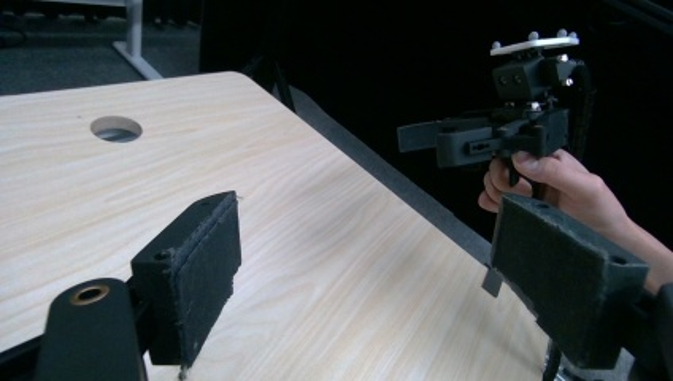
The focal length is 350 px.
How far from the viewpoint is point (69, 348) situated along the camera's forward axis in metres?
0.037

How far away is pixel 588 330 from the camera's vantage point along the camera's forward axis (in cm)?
6.7

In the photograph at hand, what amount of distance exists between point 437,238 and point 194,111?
0.368m

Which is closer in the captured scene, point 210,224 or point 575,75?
point 210,224

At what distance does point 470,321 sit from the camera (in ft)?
1.246

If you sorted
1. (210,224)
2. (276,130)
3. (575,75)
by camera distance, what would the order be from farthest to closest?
(276,130)
(575,75)
(210,224)

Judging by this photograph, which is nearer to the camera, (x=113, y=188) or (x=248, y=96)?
(x=113, y=188)

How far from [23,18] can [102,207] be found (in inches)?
77.19

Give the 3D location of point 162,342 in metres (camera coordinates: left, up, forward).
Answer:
(0.027, -0.023, 0.053)

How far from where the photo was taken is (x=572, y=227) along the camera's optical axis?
0.075 metres

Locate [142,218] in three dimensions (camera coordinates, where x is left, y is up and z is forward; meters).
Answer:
(0.181, -0.026, 0.318)

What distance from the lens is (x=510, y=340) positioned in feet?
1.251

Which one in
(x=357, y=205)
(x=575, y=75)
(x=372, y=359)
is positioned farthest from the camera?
(x=357, y=205)

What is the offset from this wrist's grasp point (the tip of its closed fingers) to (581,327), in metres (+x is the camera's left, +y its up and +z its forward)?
(-0.039, -0.020, -0.046)

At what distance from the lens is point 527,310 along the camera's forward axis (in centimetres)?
42.5

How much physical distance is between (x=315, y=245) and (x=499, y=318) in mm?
232

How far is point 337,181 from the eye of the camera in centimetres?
47.0

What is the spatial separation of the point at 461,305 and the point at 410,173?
1.171m

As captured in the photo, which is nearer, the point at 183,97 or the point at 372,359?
the point at 372,359

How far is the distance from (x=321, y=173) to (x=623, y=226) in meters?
0.322

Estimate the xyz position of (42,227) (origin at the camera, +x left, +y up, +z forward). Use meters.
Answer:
(0.240, -0.030, 0.278)

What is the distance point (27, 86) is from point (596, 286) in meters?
1.790

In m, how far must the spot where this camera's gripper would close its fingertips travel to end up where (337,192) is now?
0.340

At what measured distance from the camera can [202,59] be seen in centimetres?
154.3

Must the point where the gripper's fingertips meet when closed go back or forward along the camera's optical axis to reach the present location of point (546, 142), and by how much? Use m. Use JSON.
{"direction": "forward", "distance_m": 0.125}

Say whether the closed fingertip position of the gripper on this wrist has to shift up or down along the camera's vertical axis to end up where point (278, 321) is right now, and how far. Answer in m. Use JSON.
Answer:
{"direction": "down", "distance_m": 0.105}

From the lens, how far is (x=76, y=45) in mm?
1592
